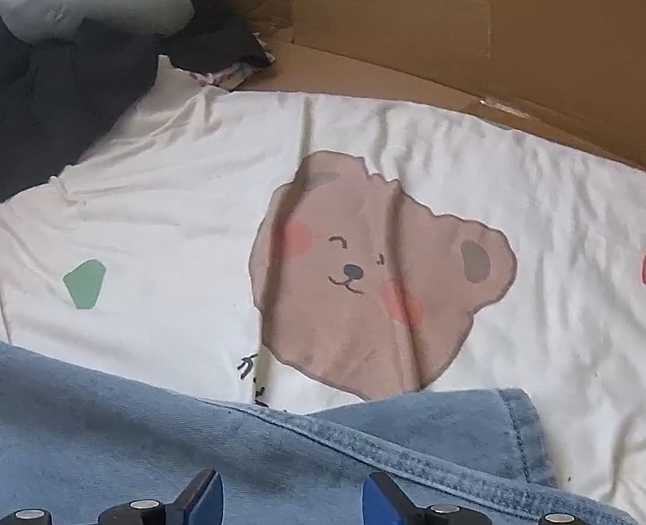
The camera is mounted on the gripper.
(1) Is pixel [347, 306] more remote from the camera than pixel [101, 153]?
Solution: no
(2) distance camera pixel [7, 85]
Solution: 0.562 metres
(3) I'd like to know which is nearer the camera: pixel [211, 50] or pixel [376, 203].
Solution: pixel [376, 203]
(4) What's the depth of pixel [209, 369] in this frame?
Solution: 0.328 metres
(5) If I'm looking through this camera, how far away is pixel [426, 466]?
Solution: 0.242 metres
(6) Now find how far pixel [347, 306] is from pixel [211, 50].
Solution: 0.441 metres
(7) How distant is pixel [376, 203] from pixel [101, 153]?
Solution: 0.301 metres
